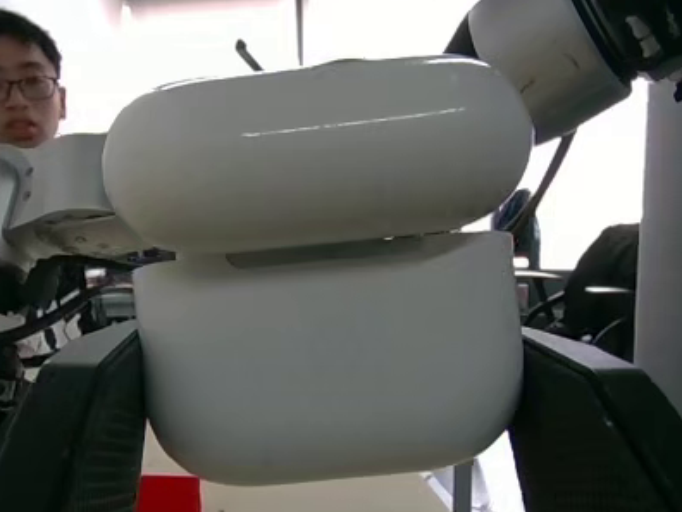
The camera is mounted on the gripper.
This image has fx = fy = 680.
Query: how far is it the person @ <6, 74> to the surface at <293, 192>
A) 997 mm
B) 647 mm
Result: A) 997 mm
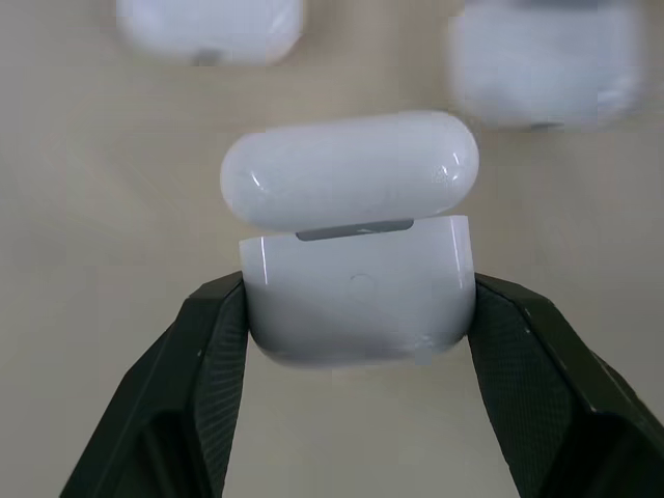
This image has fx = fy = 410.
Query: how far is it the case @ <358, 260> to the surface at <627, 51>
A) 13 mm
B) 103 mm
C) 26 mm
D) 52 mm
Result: B) 103 mm
